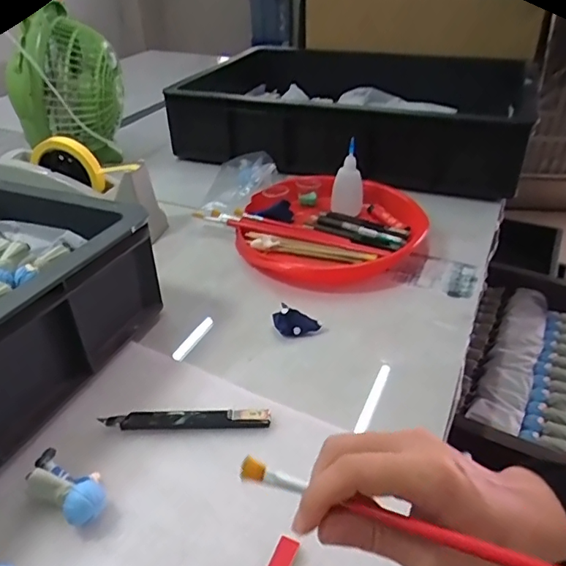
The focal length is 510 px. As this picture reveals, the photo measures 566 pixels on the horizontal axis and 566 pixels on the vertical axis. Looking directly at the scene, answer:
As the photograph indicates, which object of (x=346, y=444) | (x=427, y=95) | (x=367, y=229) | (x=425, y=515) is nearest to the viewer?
(x=425, y=515)

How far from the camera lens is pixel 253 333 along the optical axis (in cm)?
52.5

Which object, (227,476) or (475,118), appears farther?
(475,118)

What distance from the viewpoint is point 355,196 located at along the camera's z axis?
71.9cm

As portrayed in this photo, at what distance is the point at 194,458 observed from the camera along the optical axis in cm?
39.2

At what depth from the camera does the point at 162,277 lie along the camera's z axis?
59.2 centimetres

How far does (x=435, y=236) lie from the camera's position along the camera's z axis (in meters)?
0.653

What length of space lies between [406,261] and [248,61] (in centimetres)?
74.5

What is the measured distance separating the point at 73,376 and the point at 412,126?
1.933ft

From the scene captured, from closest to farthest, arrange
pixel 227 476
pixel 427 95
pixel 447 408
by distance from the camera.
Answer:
pixel 227 476
pixel 447 408
pixel 427 95

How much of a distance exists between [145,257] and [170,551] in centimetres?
28.1

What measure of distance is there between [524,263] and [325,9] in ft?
4.435

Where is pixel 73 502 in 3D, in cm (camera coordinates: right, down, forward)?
(-14.0, 14.7, 34.1)

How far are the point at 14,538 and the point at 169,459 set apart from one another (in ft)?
0.364

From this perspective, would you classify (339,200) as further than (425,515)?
Yes

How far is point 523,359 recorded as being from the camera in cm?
73.7

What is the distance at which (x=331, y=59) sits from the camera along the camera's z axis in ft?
3.549

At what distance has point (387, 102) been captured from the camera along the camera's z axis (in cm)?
112.1

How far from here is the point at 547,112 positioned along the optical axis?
7.910ft

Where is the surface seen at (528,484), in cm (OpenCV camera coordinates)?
(13.0, 10.7, 26.9)

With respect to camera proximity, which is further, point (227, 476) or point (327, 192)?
point (327, 192)

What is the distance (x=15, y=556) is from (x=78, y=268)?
0.208 meters

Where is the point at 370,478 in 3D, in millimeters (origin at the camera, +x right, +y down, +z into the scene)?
(40, 88, 230)
